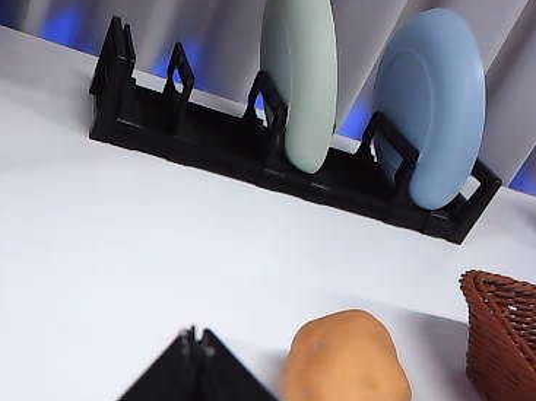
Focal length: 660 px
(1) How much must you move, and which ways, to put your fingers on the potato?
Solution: 7.1 cm to the right; 11.0 cm down; 15.2 cm forward
